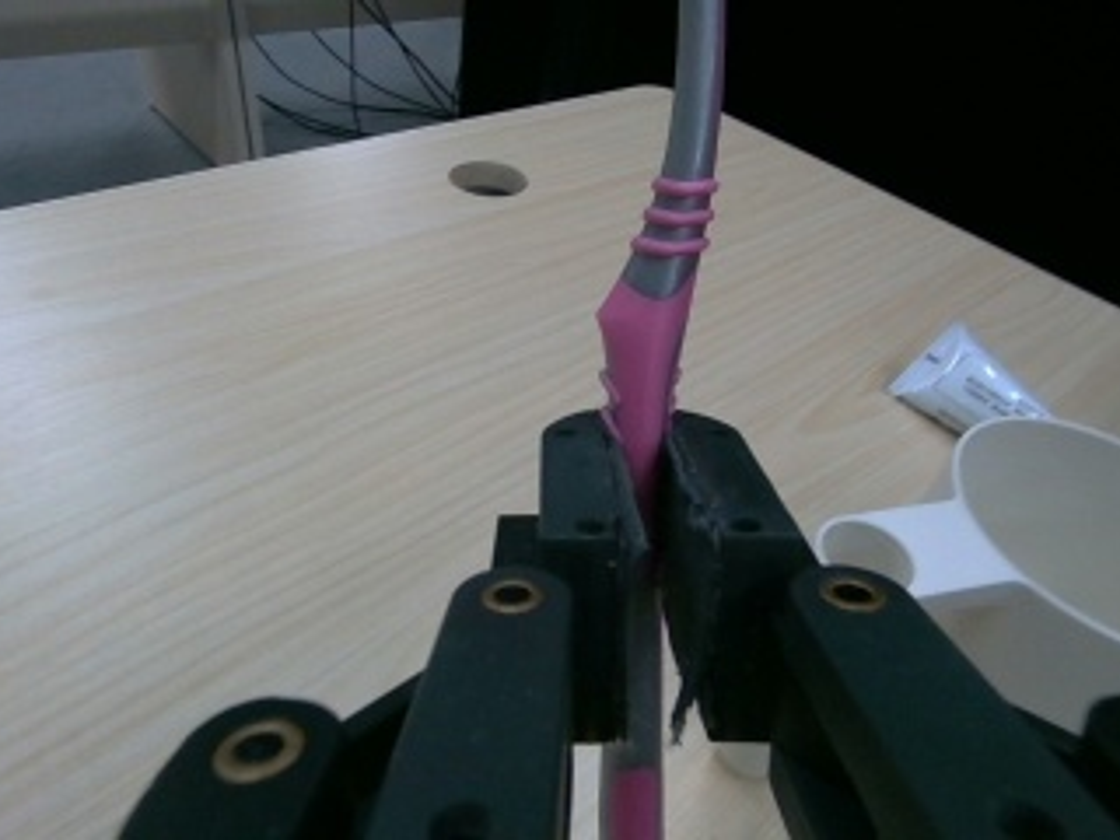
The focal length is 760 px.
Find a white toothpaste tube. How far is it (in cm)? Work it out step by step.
Position in the image: (957, 383)
Endpoints: (945, 424), (1002, 368)
Size in the image = √((1002 - 945)² + (424 - 368)²) = 80 px
True size ≈ 3.5 cm
Distance = focal length · true size / size in the image = 760 · 3.5 / 80 = 33.2 cm
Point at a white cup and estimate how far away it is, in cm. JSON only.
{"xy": [1097, 582], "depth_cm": 21.2}
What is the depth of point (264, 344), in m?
0.334
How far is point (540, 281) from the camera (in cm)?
40.4
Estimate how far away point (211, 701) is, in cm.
21.6
